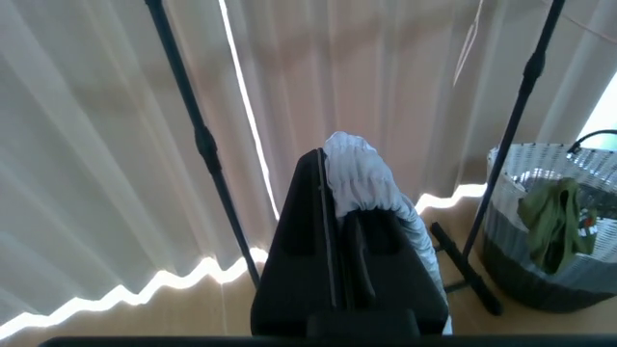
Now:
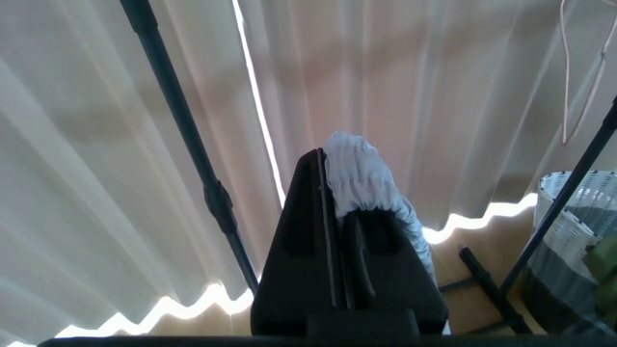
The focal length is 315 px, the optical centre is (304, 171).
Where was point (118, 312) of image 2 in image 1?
[119, 284]
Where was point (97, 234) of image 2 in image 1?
[102, 203]
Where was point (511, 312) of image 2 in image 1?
[471, 273]
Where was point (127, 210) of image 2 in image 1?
[130, 178]
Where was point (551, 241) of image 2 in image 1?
[499, 204]
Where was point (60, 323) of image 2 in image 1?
[66, 294]
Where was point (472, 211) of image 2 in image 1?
[442, 191]
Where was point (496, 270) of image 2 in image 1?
[461, 240]
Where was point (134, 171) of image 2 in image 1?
[136, 142]
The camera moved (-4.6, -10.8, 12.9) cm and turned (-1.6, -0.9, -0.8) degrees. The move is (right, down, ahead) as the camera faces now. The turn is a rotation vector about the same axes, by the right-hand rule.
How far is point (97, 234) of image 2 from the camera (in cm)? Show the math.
In image 1: (102, 203)
Lens distortion: small
Corrected for the turn = (102, 203) rotated by (1.6, 0.9, 0.8) degrees = (109, 191)
Disparity in y = 191 - 234 = -43 px
Pixels from centre = 191 - 171 = 20 px
Depth = (focal length * move down - pixels from centre * move ahead) / disparity = (315 * (-10.8) - 20 * 12.9) / (-43) = (-3402 - 258) / (-43) = -3660 / (-43) = 85.1 cm
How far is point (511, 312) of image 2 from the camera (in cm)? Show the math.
In image 1: (471, 273)
Lens distortion: small
Corrected for the turn = (471, 273) rotated by (1.6, 0.9, 0.8) degrees = (475, 267)
Disparity in y = 267 - 312 = -45 px
Pixels from centre = 267 - 171 = 96 px
Depth = (focal length * move down - pixels from centre * move ahead) / disparity = (315 * (-10.8) - 96 * 12.9) / (-45) = (-3402 - 1238.4) / (-45) = -4640.4 / (-45) = 103.1 cm
